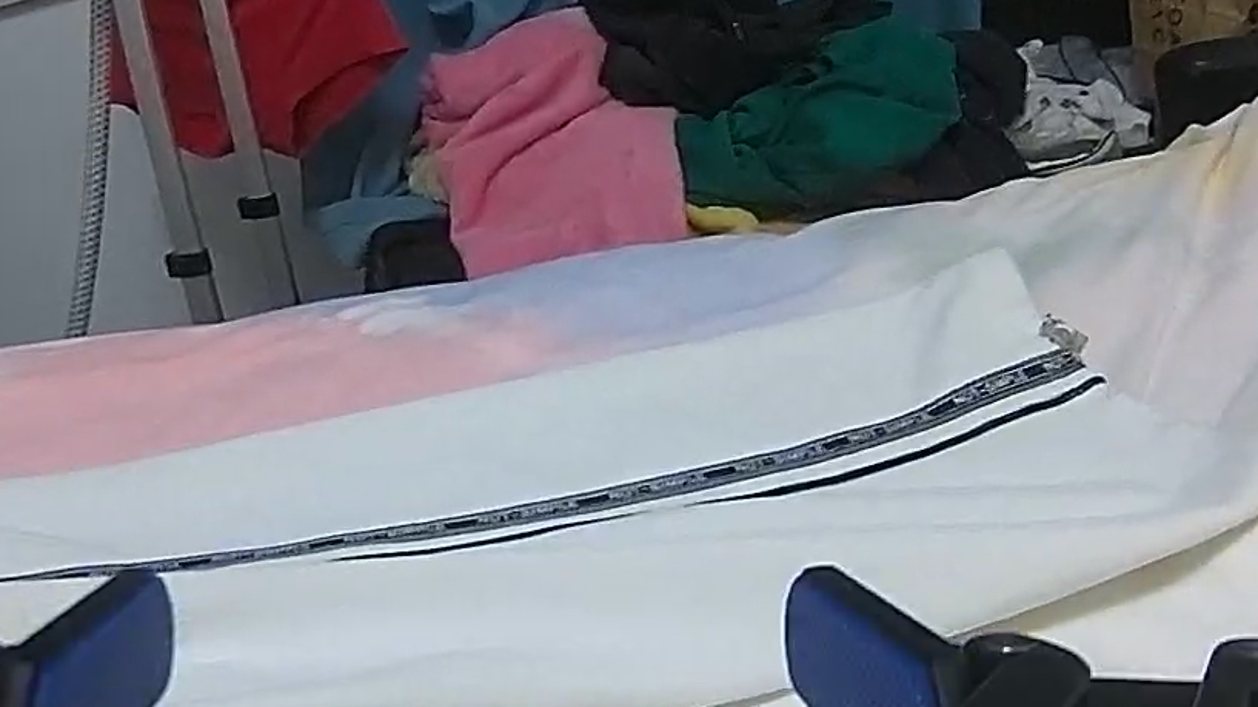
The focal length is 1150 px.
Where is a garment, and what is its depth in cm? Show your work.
Location: (542, 160)
Endpoints: (436, 159), (671, 116)
Apparent size = √((671 − 436)² + (159 − 116)²) = 239 px
Actual size ≈ 29.1 cm
Distance = focal length × actual size / apparent size = 1150 × 29.1 / 239 = 140.0 cm
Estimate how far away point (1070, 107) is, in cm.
122.8
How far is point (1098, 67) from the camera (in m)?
1.375
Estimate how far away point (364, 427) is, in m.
0.520
